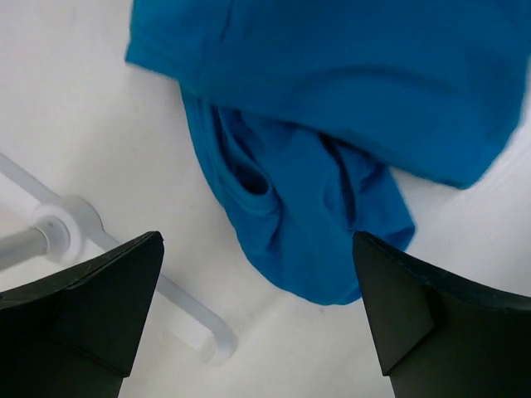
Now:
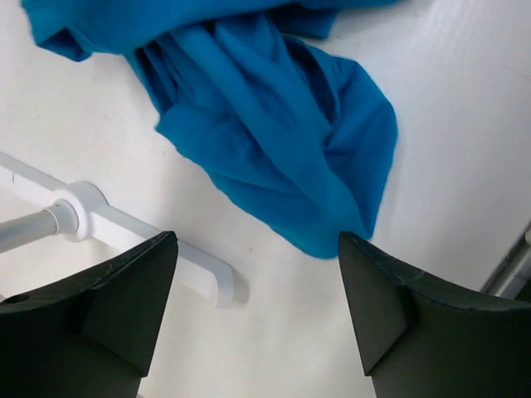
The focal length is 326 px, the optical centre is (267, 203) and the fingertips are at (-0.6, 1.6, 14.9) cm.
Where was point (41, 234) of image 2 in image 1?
[30, 254]
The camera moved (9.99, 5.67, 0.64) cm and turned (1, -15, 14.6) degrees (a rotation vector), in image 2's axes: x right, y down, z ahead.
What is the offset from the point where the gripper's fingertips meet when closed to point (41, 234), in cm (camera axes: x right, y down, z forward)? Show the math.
Same point in image 1: (30, 254)
Lens distortion: small
Without the rotation = (30, 254) rotated by (-1, 15, -14.6) degrees = (158, 294)
Parallax in x = 158 - 41 = 117 px
Pixels from centre = 158 - 267 = -109 px
Depth = (focal length * move right - pixels from centre * move ahead) / parallax = (326 * 9.99 - (-109) * 0.64) / 117 = (3256.74 - (-69.76)) / 117 = 3326.5 / 117 = 28.4 cm
Right of the camera: about -20.0 cm
Down from the camera: about 2.7 cm
From the fingertips = (right, down, depth) - fingertips = (-20.0, 2.7, 28.4) - (-0.6, 1.6, 14.9) = (-19.4, 1.1, 13.5) cm
Would the fingertips close on that exact spot? no
